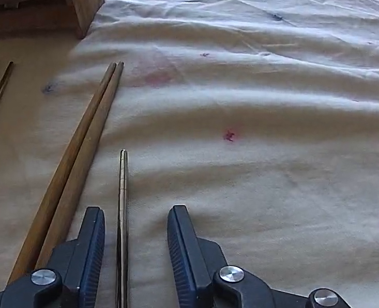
Question: Is the camera more than 2.7 inches away from the metal stick at pixel (x=123, y=193)?
A: Yes B: No
Answer: A

Question: what depth is the surface at (x=342, y=177) at
A: 12.0 inches B: 5.5 inches
Answer: B

Question: ok so the surface at (x=307, y=259) and the surface at (x=81, y=13), which one is further away from the camera in this shot
A: the surface at (x=307, y=259) B: the surface at (x=81, y=13)
Answer: B

Question: If I'm looking through this camera, how far away is the surface at (x=88, y=159)?
A: 2.9 inches B: 5.7 inches
Answer: B

Question: Is it the surface at (x=125, y=232) or the surface at (x=163, y=66) that's closer to the camera?
A: the surface at (x=163, y=66) B: the surface at (x=125, y=232)
Answer: B

Question: what is distance of the surface at (x=133, y=232) to the camera
A: 5.0 inches B: 8.9 inches
Answer: A

